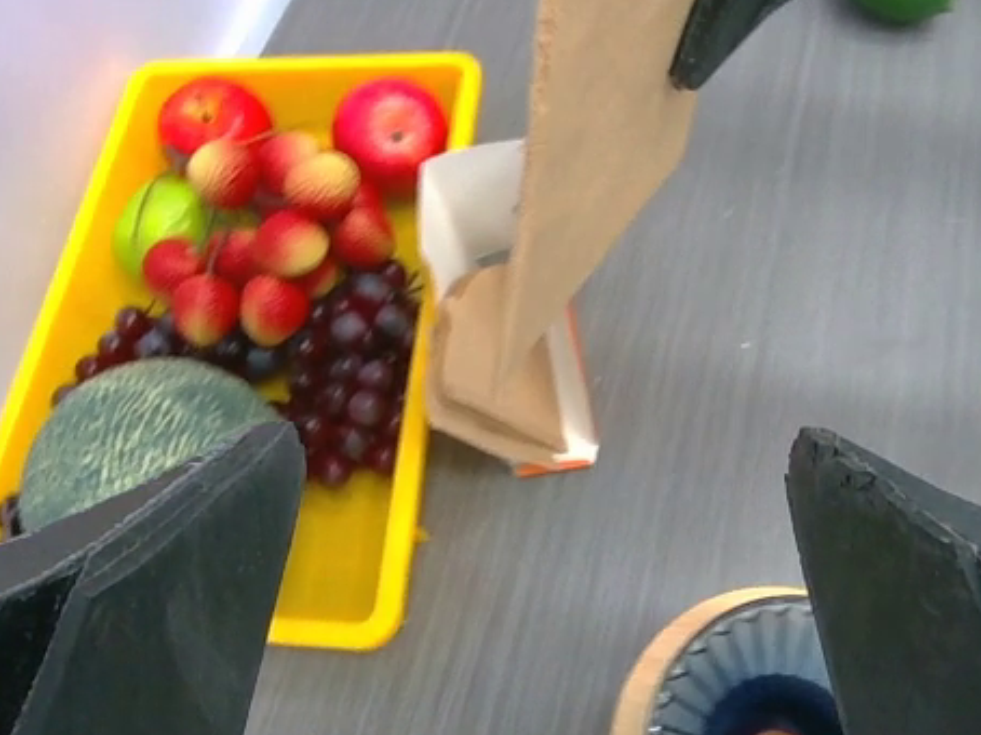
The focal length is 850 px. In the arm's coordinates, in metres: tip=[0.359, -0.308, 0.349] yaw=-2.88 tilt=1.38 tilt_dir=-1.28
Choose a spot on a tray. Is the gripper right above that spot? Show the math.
Tray: pixel (398, 563)
Where the gripper would land: (642, 677)
Gap right in the image ≈ -0.113 m
Gap up in the image ≈ 0.046 m
Image right, in the arm's axes = (cos(yaw), sin(yaw)) = (cos(-2.88), sin(-2.88)) = (-0.966, -0.259)
Image up, in the arm's axes = (-sin(yaw), cos(yaw)) = (0.259, -0.966)
Move = gap right × image right + gap up × image up = -0.113 × (-0.966, -0.259) + 0.046 × (0.259, -0.966) = (0.121, -0.015) m
Goal = tip + move = (0.359, -0.308) + (0.121, -0.015) = (0.480, -0.323) m
Length of the move = √(0.121² + (-0.015)²) = 0.122 m
Lined up (within 0.02 m)? 0.122 ≥ 0.02, so no
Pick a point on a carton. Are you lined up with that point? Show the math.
Carton: pixel (463, 217)
Where the gripper would land: (642, 677)
Gap right in the image ≈ -0.086 m
Gap up in the image ≈ 0.237 m
Image right, in the arm's axes = (cos(yaw), sin(yaw)) = (cos(-2.88), sin(-2.88)) = (-0.966, -0.259)
Image up, in the arm's axes = (-sin(yaw), cos(yaw)) = (0.259, -0.966)
Move = gap right × image right + gap up × image up = -0.086 × (-0.966, -0.259) + 0.237 × (0.259, -0.966) = (0.144, -0.207) m
Goal = tip + move = (0.359, -0.308) + (0.144, -0.207) = (0.503, -0.515) m
Length of the move = √(0.144² + (-0.207)²) = 0.252 m
Lined up (within 0.02 m)? 0.252 ≥ 0.02, so no
